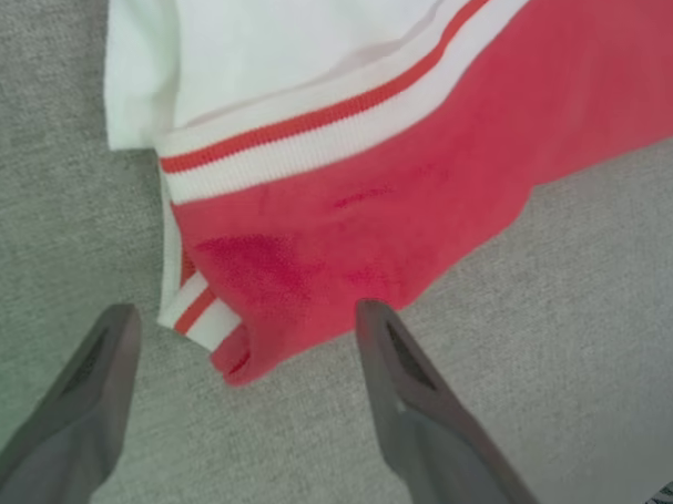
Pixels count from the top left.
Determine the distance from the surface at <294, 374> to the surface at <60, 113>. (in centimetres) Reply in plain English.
Between the surface at <294, 374> and the surface at <60, 113>, the distance is 9.3 centimetres.

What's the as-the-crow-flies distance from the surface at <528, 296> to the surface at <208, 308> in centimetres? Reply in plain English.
The Euclidean distance from the surface at <528, 296> to the surface at <208, 308> measures 11.3 centimetres.

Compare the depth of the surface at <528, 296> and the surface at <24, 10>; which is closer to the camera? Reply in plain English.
Of the surface at <528, 296> and the surface at <24, 10>, the camera is closer to the surface at <24, 10>.

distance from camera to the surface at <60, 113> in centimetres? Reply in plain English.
In camera coordinates, the surface at <60, 113> has a depth of 12.1 centimetres.

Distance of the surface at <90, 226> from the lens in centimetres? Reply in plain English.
The estimated depth of the surface at <90, 226> from the camera is 12.5 centimetres.

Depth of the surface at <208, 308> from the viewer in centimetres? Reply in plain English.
The camera is separated from the surface at <208, 308> by 13.6 centimetres.

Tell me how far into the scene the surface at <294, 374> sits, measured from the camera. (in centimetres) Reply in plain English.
The distance between the camera and the surface at <294, 374> comes out to 15.4 centimetres.

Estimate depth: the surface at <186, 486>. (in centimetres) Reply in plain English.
The estimated depth of the surface at <186, 486> from the camera is 14.4 centimetres.

